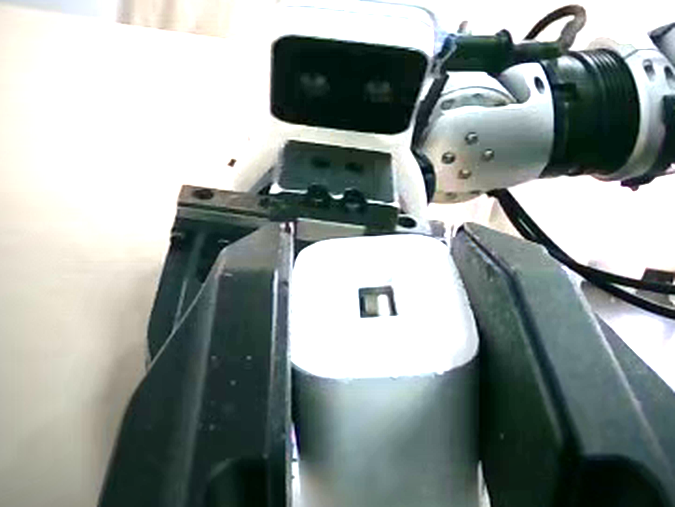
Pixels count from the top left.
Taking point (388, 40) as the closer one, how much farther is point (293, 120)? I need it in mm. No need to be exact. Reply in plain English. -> It's 28 mm farther away.
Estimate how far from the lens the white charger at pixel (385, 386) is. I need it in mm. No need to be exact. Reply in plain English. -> I'd say 77 mm.
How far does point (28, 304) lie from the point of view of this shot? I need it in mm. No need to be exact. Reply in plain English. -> About 244 mm from the camera.
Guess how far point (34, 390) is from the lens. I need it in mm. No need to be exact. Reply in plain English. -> Around 209 mm.
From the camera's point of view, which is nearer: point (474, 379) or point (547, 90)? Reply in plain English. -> The nearer one is point (474, 379).
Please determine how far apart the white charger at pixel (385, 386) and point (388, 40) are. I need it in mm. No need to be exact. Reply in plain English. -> 116 mm or so.
